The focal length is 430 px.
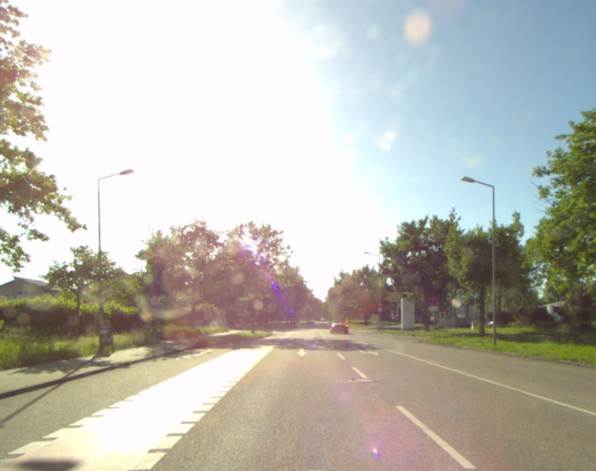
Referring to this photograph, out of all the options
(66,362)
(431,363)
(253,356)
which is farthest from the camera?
(253,356)

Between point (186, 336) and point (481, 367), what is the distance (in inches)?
987

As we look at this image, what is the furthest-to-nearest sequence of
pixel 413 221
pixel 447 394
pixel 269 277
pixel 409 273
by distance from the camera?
pixel 269 277 → pixel 413 221 → pixel 409 273 → pixel 447 394

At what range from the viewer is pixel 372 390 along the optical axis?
29.6 ft

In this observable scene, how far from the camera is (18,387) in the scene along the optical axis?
34.4 ft

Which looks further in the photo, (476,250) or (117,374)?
(476,250)

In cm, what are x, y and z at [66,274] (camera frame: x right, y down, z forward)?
(-1171, 203, 2170)

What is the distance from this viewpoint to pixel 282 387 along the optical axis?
992 centimetres

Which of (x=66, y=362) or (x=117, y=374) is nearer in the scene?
(x=117, y=374)

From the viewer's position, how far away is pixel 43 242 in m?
14.2

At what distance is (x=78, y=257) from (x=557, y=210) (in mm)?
23159

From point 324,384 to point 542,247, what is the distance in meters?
13.2

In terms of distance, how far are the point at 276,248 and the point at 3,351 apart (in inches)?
1039

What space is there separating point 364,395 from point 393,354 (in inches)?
423

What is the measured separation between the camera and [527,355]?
56.4ft

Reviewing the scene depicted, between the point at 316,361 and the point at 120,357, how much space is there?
29.9ft

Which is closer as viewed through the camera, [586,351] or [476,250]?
[586,351]

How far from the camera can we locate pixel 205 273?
43983 millimetres

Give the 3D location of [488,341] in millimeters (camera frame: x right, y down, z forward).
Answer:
(11229, 6216, 24422)

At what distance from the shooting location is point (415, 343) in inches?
1047

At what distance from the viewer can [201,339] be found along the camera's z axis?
32.5 meters

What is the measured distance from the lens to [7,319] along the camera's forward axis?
957 inches

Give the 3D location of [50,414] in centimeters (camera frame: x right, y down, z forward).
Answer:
(-473, 340, 766)
